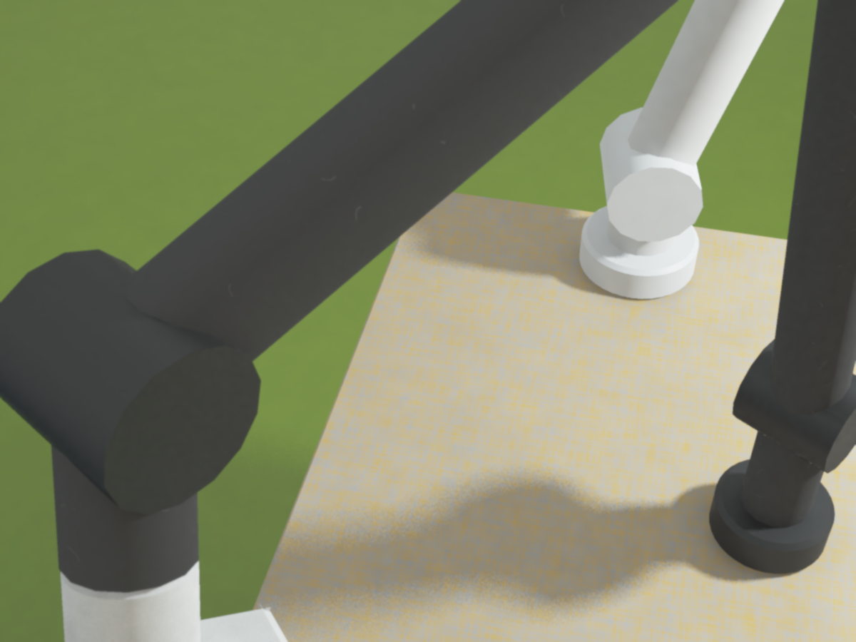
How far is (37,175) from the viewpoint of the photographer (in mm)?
2407

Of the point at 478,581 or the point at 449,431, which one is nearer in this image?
the point at 478,581

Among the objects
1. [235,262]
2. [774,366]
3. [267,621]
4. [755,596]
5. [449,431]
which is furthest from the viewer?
[449,431]

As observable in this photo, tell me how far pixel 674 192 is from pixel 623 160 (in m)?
0.05

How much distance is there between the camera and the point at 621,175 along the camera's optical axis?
102.4 cm

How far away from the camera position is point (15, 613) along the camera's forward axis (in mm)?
1684

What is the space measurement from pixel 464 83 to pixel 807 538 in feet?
1.88

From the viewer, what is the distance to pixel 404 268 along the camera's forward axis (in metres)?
1.13

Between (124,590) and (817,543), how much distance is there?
0.59m

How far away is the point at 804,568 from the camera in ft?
2.91

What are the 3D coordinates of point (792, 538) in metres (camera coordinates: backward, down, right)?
(-0.869, 0.154, 0.258)

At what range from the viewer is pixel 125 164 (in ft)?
7.98

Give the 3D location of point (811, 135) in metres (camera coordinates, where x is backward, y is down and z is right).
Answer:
(-0.615, -0.093, 0.192)

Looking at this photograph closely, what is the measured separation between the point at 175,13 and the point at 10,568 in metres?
1.55

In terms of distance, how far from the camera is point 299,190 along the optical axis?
0.41 meters

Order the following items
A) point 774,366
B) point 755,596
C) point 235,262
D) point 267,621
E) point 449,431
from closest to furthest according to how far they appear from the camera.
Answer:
1. point 235,262
2. point 267,621
3. point 774,366
4. point 755,596
5. point 449,431

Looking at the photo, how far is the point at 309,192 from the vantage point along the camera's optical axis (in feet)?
1.35

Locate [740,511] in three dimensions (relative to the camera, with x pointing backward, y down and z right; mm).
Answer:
(-886, 138, 226)

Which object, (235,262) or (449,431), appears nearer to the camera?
(235,262)

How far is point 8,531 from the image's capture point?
5.852ft

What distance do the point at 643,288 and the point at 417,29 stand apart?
72.59 inches

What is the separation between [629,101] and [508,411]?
171.4cm

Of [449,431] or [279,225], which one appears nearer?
[279,225]
